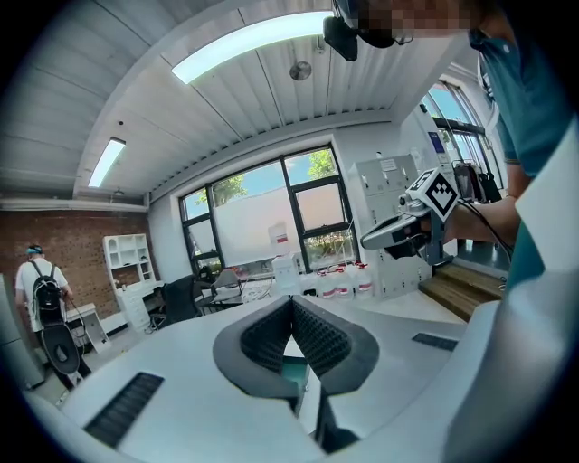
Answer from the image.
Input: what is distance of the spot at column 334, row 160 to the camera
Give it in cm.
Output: About 250.1 cm
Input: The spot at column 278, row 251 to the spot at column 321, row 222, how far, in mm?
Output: About 1099 mm
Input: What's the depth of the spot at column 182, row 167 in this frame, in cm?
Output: About 244.3 cm
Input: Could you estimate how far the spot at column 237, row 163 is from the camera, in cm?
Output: About 248.8 cm
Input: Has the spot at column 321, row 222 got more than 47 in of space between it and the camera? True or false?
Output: True
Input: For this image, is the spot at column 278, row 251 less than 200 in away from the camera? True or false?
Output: True
